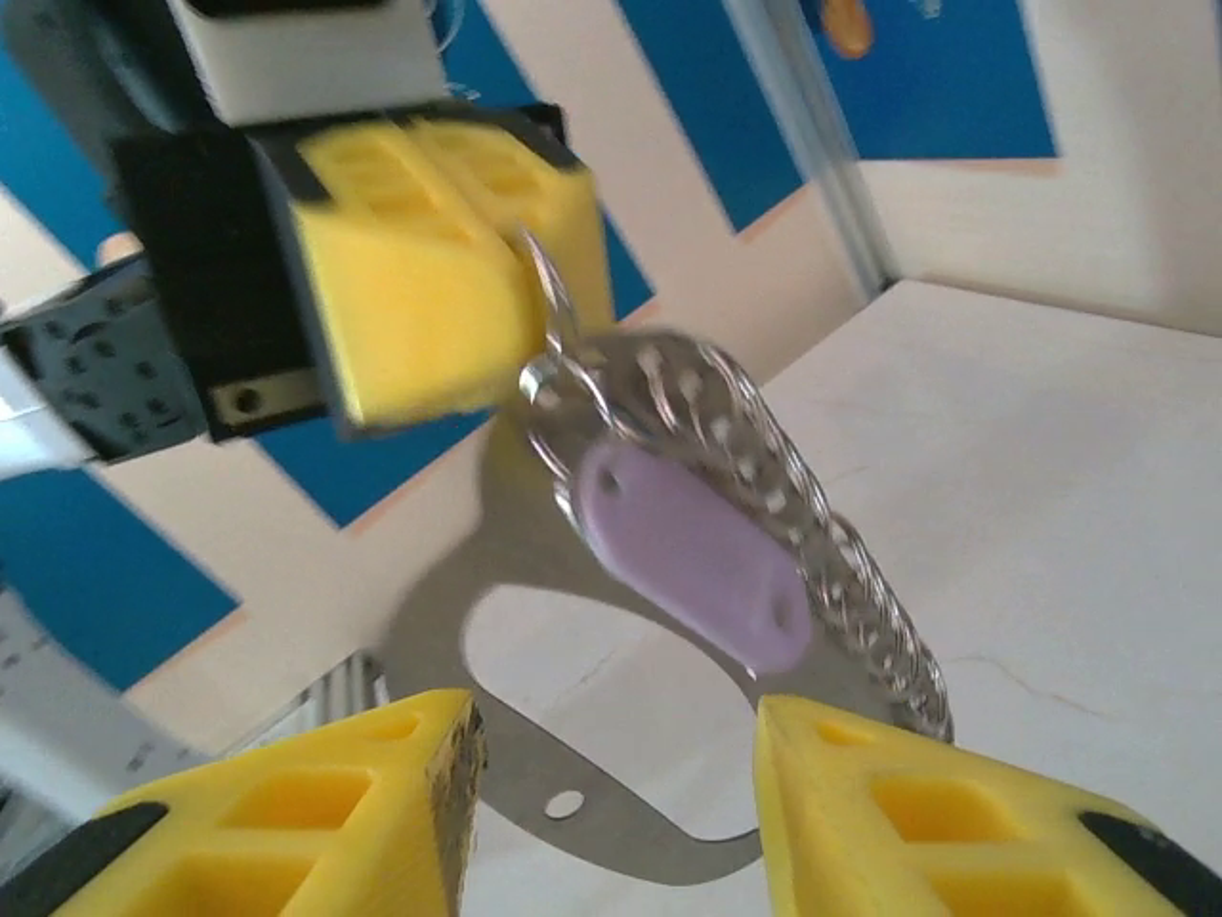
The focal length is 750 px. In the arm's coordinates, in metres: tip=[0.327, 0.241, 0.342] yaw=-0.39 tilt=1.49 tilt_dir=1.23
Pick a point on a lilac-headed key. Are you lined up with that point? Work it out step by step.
Lilac-headed key: at (688, 545)
Going straight down, the gripper lands: below the image
Offset right in the image ~ 0.013 m
Offset up in the image ~ 0.026 m
Image right, in the arm's axes = (cos(yaw), sin(yaw)) = (cos(-0.39), sin(-0.39)) = (0.925, -0.380)
Image up, in the arm's axes = (-sin(yaw), cos(yaw)) = (0.380, 0.925)
Move = offset right * image right + offset up * image up = 0.013 * (0.925, -0.380) + 0.026 * (0.380, 0.925) = (0.022, 0.019) m
Target = tip + move = (0.327, 0.241) + (0.022, 0.019) = (0.349, 0.260) m
Distance to move = sqrt(0.022**2 + 0.019**2) = 0.029 m
Lined up (within 0.02 m)? 0.029 >= 0.02, so no
